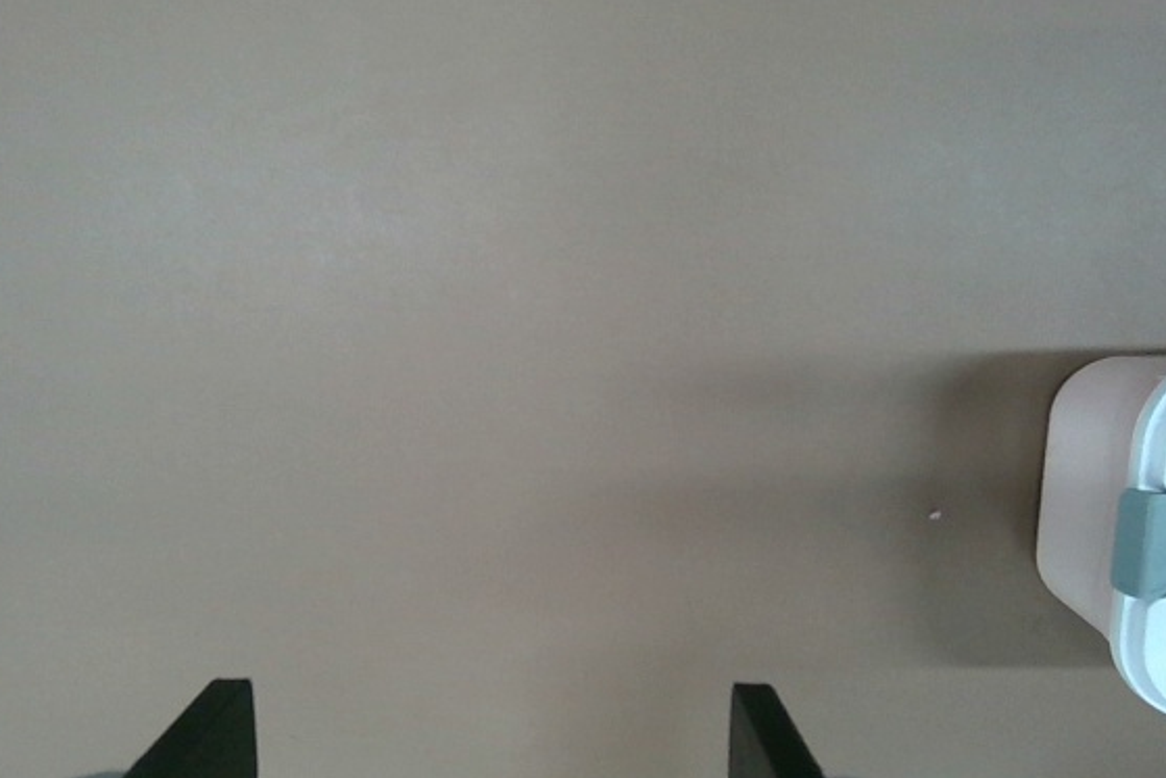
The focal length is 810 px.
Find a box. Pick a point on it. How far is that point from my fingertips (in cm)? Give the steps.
Where the fingertips would meet: at (491, 727), depth ≈ 16.4 cm
Box: at (1087, 505), depth ≈ 54.6 cm
Forward = object depth − fingertip depth = 54.6 − 16.4 = 38.2 cm
Right of the fingertips ≈ 38.2 cm
Down from the fingertips ≈ -0.5 cm
Distance = √(forward² + right² + down²) = √(38.2² + 38.2² + (-0.5)²) = 54.0 cm
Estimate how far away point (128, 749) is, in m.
0.689
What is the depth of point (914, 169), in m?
0.591
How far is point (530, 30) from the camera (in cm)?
58.0
